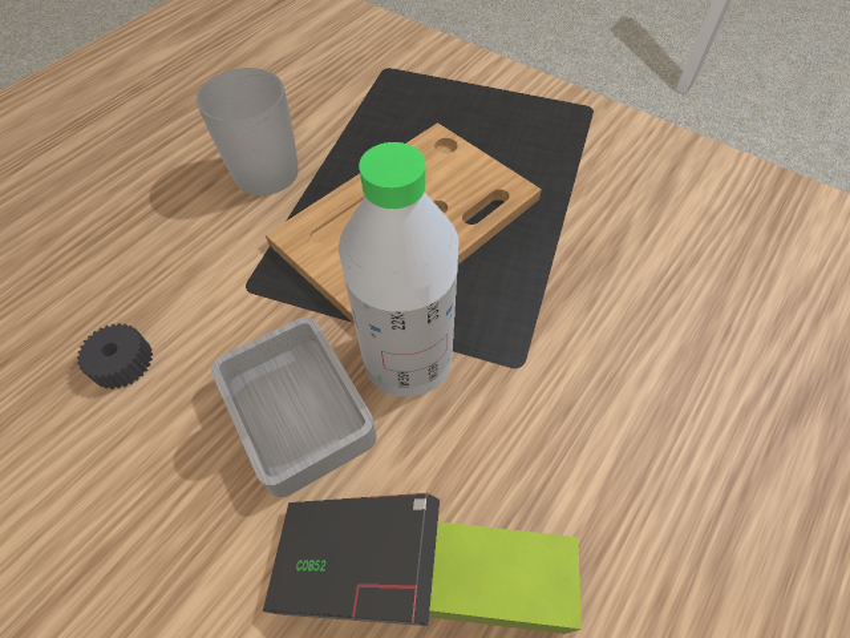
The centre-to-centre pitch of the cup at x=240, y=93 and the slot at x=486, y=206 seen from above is 205mm.
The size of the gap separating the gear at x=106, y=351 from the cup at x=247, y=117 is 157mm.
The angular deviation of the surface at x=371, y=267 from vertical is 28°.
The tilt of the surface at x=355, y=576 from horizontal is 32°.
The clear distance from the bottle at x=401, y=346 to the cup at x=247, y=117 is 168mm.
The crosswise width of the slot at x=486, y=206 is 16mm.
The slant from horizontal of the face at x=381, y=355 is 90°.
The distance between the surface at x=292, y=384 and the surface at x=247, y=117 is 256mm.
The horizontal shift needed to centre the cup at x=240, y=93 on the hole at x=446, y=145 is 166mm.
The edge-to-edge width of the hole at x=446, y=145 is 21mm.
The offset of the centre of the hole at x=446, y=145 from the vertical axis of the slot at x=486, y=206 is 83mm.
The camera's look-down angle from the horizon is 57°.
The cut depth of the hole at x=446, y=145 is 8mm.
